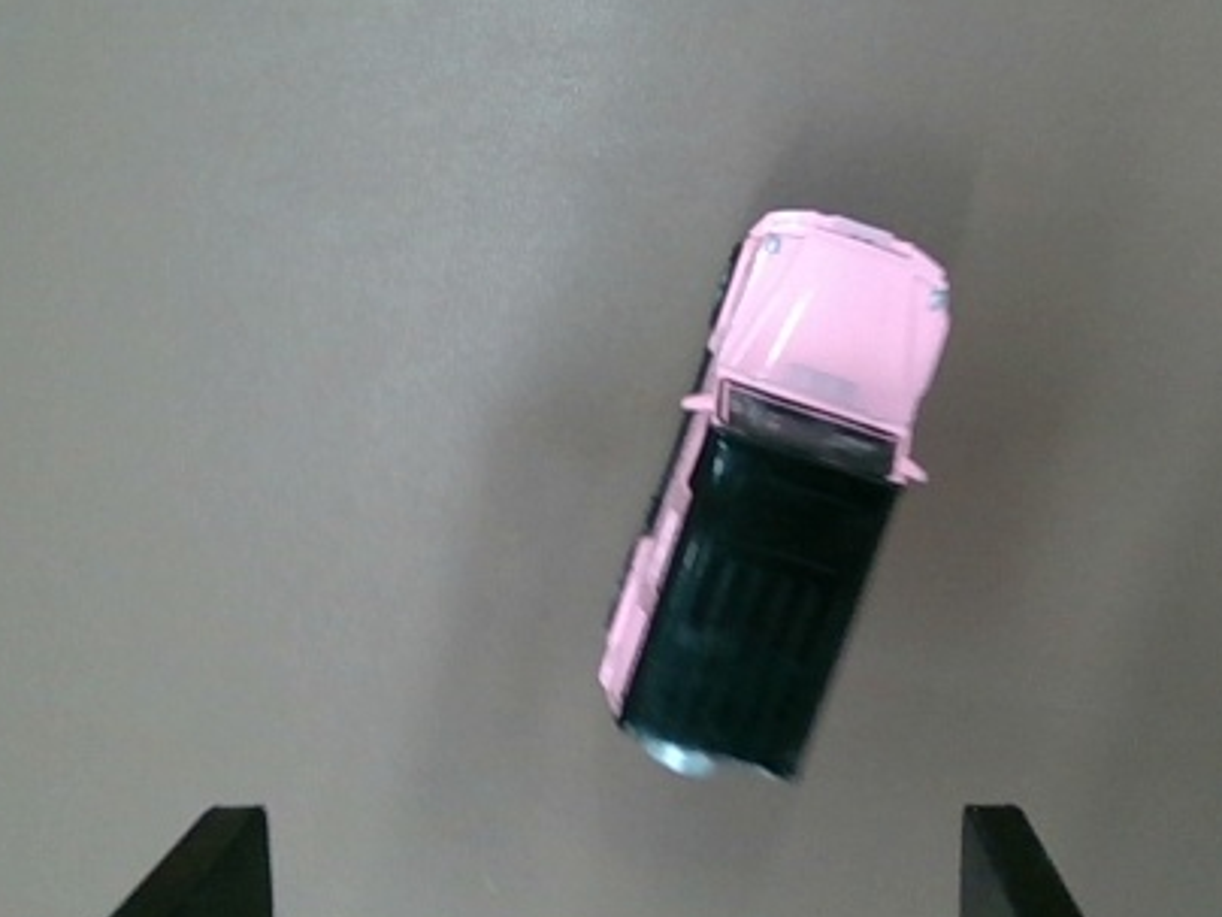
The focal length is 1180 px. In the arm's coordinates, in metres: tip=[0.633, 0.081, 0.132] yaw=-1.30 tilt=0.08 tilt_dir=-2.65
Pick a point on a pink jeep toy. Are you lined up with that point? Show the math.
Pink jeep toy: pixel (787, 467)
Spot straight below the gripper: (639, 595)
Offset right in the image ~ 0.032 m
Offset up in the image ~ 0.030 m
Image right, in the arm's axes = (cos(yaw), sin(yaw)) = (cos(-1.30), sin(-1.30)) = (0.267, -0.964)
Image up, in the arm's axes = (-sin(yaw), cos(yaw)) = (0.964, 0.267)
Move = offset right * image right + offset up * image up = 0.032 * (0.267, -0.964) + 0.030 * (0.964, 0.267) = (0.037, -0.023) m
Goal = tip + move = (0.633, 0.081) + (0.037, -0.023) = (0.670, 0.058) m
Distance to move = sqrt(0.037**2 + (-0.023)**2) = 0.044 m
Lined up (within 0.02 m)? 0.044 >= 0.02, so no
